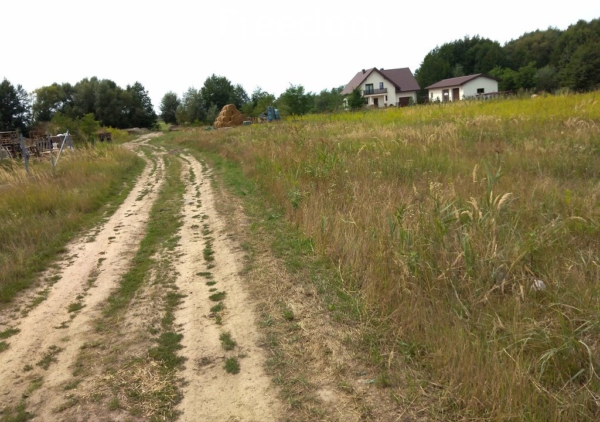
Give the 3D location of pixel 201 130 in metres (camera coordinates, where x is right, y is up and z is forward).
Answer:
(-8.58, 6.95, 36.12)

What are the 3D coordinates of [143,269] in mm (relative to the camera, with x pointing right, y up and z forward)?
(-2202, -830, 5863)

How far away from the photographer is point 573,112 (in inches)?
445

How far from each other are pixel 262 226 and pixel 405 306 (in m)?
3.93

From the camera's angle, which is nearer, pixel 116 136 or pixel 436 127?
pixel 436 127

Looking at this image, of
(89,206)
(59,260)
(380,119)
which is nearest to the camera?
(59,260)

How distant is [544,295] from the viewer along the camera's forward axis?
3318 mm

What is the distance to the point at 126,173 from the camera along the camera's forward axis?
1605 centimetres

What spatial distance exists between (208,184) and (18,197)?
15.1 ft

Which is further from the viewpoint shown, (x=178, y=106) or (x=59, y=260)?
(x=178, y=106)

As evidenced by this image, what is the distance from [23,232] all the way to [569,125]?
1172 centimetres

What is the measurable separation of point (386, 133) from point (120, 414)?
957 cm

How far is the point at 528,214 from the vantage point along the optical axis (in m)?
4.70

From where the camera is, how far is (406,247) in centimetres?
406

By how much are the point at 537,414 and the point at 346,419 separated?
1.13 m

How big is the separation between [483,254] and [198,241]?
4624 mm

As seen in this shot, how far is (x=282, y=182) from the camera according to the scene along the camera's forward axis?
28.7 feet

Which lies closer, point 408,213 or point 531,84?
point 408,213

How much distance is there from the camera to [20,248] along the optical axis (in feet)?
22.2

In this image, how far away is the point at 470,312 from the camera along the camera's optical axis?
335 cm

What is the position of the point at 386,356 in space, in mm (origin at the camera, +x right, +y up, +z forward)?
(669, -1123, 3221)

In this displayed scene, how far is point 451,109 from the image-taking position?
16094 millimetres

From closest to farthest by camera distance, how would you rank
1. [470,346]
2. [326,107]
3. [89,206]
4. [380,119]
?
[470,346] < [89,206] < [380,119] < [326,107]
